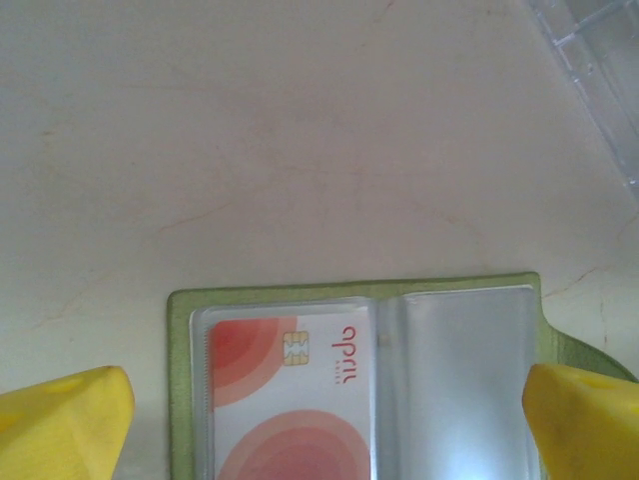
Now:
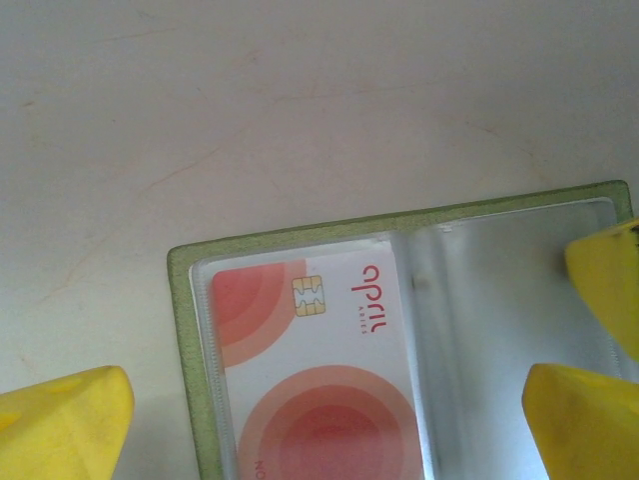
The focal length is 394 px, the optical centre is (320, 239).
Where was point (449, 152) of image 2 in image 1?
[419, 234]
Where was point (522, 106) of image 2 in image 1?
[477, 205]
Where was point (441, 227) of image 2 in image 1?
[408, 299]
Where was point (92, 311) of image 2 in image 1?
[84, 343]
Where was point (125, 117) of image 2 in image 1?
[145, 162]
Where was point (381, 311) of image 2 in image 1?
[353, 366]
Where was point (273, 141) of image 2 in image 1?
[278, 205]
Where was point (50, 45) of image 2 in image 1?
[80, 82]
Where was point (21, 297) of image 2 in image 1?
[10, 324]
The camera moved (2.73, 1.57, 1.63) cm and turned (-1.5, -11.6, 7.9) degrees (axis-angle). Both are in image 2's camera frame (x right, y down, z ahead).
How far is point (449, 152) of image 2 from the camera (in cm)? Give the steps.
Match in image 1: (419, 234)
Lens distortion: small
Corrected for the turn = (419, 234) rotated by (1.5, 11.6, -7.9) degrees = (507, 202)
Shift in x = 507 - 449 = 58 px
Pixels from centre = 507 - 320 = 187 px
Depth = (focal length * move right - pixels from centre * move ahead) / shift = (394 * 2.73 - 187 * 1.63) / 58 = (1075.62 - 304.81) / 58 = 770.81 / 58 = 13.3 cm
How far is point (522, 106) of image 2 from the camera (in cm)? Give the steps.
Match in image 1: (477, 205)
Lens distortion: small
Corrected for the turn = (477, 205) rotated by (1.5, 11.6, -7.9) degrees = (572, 161)
Shift in y = 161 - 106 = 55 px
Pixels from centre = 161 - 239 = -78 px
Depth = (focal length * move down - pixels from centre * move ahead) / shift = (394 * 1.57 - (-78) * 1.63) / 55 = (618.58 - (-127.14)) / 55 = 745.72 / 55 = 13.6 cm
